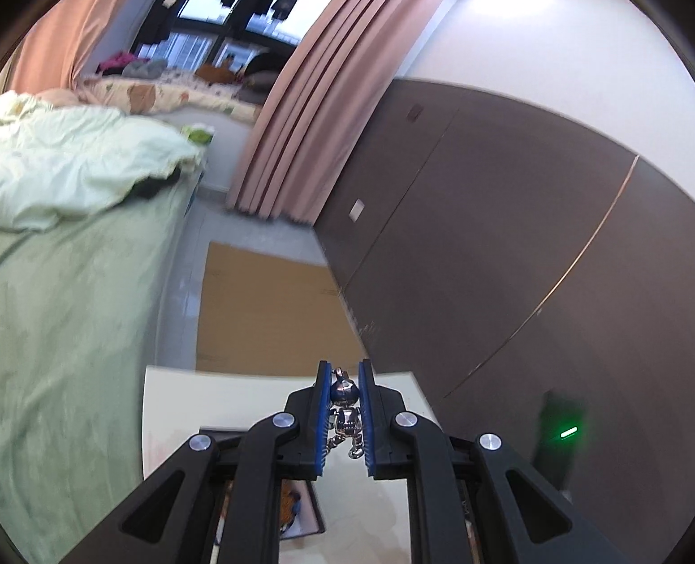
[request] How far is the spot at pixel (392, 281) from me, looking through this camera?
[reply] Around 113.8 centimetres.
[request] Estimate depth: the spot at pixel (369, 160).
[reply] Around 144.8 centimetres.
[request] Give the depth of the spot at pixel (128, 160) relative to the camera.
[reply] Around 45.8 centimetres.
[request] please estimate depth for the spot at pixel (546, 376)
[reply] Around 54.3 centimetres.
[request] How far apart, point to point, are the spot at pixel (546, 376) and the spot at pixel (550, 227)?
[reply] Around 40.5 centimetres.
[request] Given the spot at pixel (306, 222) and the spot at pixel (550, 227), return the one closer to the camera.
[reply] The spot at pixel (550, 227).
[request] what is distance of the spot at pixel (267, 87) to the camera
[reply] Around 128.6 centimetres.
